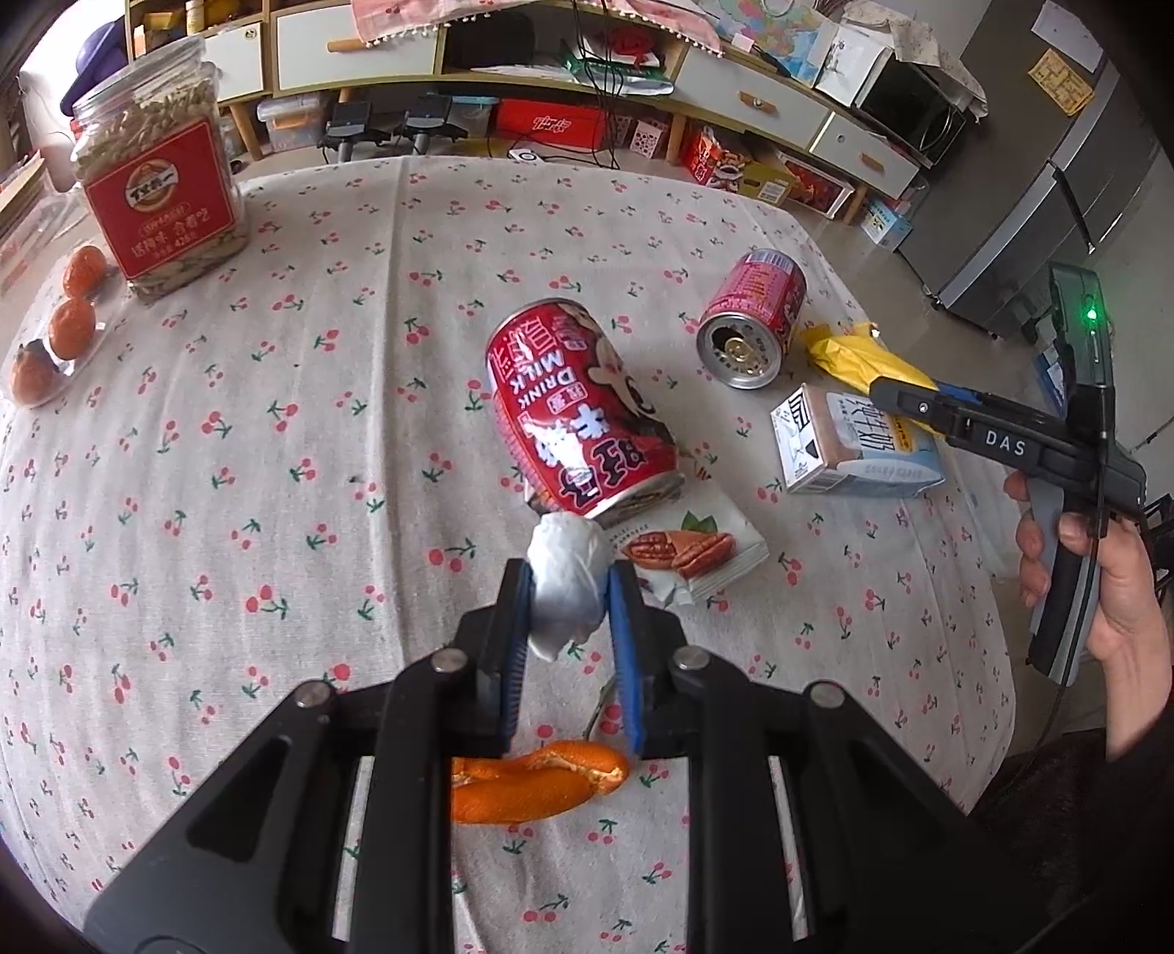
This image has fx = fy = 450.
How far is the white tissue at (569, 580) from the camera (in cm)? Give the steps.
Actual span ≈ 3.4 cm
Opposite edges: (569, 514), (569, 641)
Span in pixels = 641 − 514 = 127 px
Distance = focal length × actual span / span in pixels = 450 × 3.4 / 127 = 12.0 cm
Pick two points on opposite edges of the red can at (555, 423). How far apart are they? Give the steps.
Actual span ≈ 5.2 cm
Opposite edges: (509, 449), (632, 381)
Span in pixels = √((632 − 509)² + (449 − 381)²) = 141 px
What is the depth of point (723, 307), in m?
0.211
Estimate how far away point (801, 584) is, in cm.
19.5
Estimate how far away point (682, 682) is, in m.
0.070
